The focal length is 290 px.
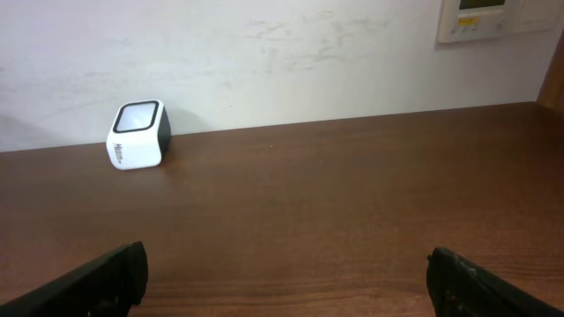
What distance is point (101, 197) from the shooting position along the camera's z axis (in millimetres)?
447

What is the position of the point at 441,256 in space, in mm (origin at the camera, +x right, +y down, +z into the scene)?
(50, 30, 87)

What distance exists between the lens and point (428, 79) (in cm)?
58.5

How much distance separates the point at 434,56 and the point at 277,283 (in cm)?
52.8

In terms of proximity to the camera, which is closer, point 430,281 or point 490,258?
point 430,281

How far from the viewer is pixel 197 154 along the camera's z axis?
54.3cm

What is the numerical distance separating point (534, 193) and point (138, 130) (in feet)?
1.963

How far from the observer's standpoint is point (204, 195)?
42.6 centimetres

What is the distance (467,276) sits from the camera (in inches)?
2.95

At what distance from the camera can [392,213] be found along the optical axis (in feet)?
1.161

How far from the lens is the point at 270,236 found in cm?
34.0

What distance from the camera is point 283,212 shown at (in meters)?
0.377

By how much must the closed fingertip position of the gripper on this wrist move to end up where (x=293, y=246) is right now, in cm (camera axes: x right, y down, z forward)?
(1.7, 6.6, 22.9)

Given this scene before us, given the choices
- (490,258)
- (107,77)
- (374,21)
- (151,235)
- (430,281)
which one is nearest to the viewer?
(430,281)

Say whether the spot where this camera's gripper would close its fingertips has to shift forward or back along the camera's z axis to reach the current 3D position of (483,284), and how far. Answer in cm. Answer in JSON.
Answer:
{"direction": "back", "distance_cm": 2.5}

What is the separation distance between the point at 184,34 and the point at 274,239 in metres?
0.422

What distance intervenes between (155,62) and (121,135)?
0.165 m

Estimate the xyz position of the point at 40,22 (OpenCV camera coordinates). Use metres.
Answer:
(-0.441, -0.249, 0.522)

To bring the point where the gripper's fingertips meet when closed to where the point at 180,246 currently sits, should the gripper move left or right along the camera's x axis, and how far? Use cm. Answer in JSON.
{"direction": "left", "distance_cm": 11.8}

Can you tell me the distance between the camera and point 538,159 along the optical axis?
0.425 meters

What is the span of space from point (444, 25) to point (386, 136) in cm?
23.0

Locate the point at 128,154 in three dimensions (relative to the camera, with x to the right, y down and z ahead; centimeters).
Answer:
(-26.6, -0.5, 50.1)

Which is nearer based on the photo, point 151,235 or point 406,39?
point 151,235

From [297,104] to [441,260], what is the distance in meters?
0.543

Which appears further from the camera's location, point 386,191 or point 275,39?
point 275,39

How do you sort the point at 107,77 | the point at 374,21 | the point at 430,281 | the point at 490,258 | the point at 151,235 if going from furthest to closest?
the point at 107,77, the point at 374,21, the point at 151,235, the point at 490,258, the point at 430,281

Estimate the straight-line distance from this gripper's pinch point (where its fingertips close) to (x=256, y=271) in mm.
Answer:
222
